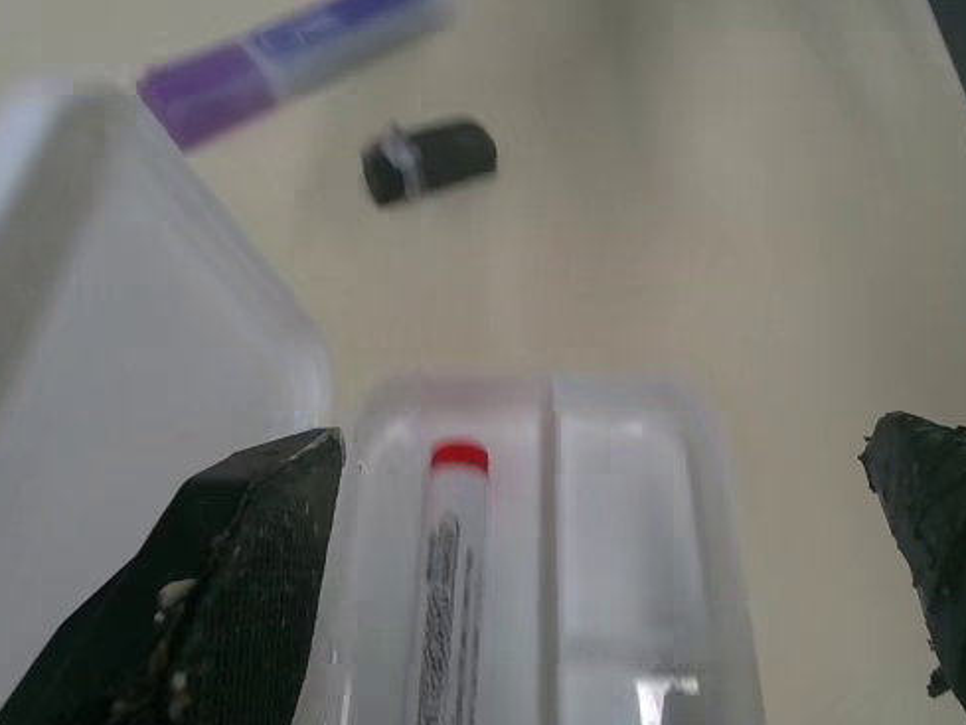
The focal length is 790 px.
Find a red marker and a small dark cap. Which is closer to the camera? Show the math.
Red marker: pixel (431, 637), depth ≈ 16.4 cm
Small dark cap: pixel (429, 159), depth ≈ 23.1 cm
Comparison: 16.4 < 23.1
Closer to the camera: red marker
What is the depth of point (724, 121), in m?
0.260
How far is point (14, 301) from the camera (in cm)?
9.4
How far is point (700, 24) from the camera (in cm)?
28.8
